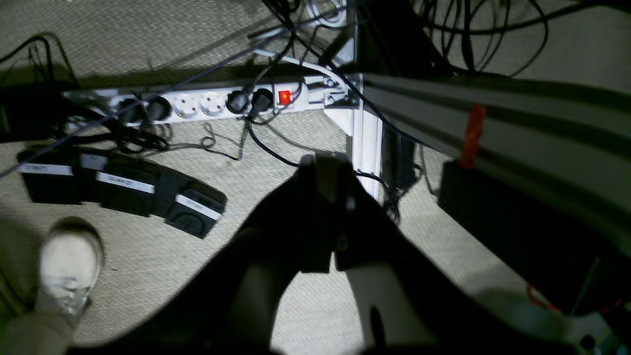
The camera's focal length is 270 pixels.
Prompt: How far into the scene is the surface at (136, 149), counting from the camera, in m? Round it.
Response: 0.53 m.

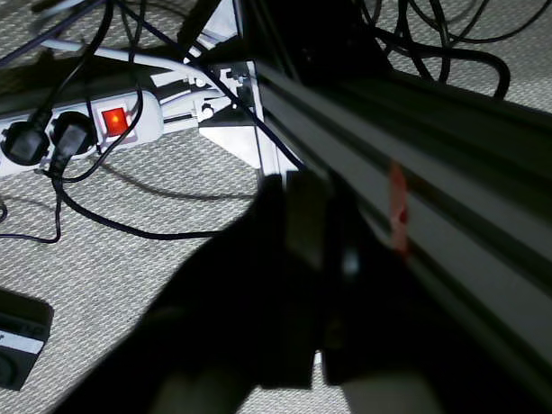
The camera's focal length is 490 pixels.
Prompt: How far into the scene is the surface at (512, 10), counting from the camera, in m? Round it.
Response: 0.58 m.

